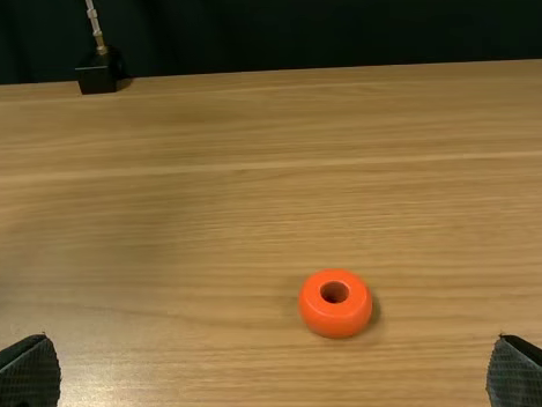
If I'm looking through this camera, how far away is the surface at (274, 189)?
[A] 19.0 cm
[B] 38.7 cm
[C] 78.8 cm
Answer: [B]
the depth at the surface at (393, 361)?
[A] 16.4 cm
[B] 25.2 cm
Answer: [B]
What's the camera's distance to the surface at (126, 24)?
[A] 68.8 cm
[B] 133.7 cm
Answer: [A]
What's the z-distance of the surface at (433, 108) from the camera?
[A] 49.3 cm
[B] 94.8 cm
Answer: [A]
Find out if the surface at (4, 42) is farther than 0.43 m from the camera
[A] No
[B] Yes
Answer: [B]
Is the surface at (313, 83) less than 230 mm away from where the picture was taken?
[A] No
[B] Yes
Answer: [A]
